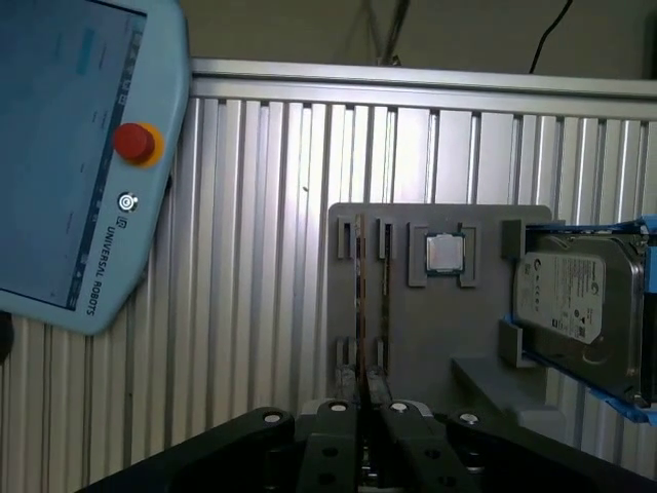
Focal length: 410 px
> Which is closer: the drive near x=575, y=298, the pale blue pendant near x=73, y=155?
the drive
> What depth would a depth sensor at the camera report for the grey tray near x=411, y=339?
37.7 cm
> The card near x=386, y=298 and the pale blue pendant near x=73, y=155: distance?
29.8 cm
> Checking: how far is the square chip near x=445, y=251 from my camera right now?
36.1 cm
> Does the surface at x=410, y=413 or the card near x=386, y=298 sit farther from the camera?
the card near x=386, y=298
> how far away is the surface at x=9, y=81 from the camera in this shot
34.4 cm
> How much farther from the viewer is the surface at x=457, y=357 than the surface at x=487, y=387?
7.4 cm
